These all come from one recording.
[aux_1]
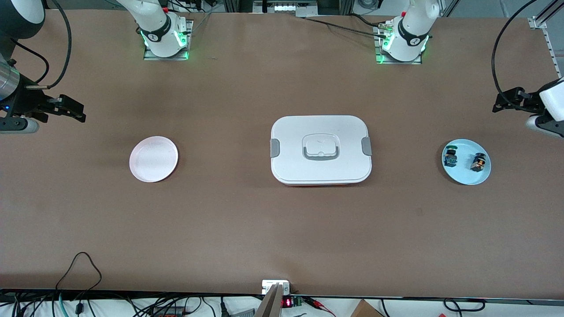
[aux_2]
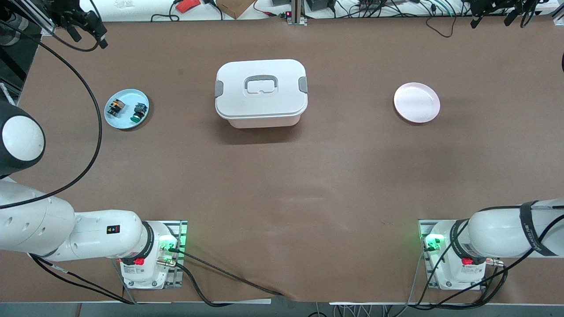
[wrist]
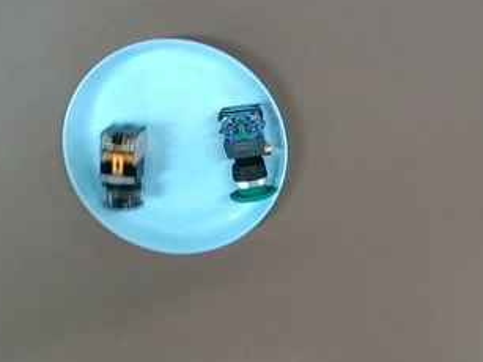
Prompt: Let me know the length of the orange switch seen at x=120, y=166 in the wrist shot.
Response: 70 mm

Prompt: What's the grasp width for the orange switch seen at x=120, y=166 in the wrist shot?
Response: 34 mm

